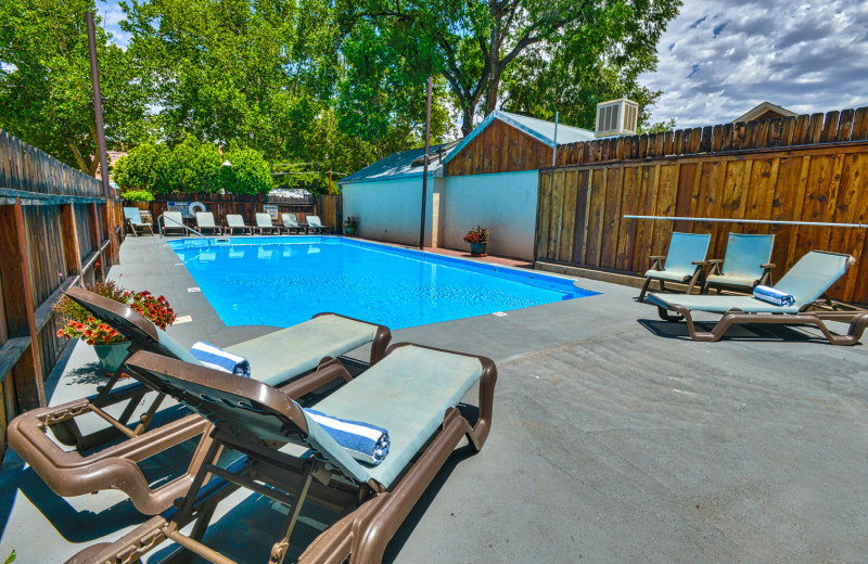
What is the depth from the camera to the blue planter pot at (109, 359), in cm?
289.3
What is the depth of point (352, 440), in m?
1.55
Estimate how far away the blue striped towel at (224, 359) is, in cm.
203.9
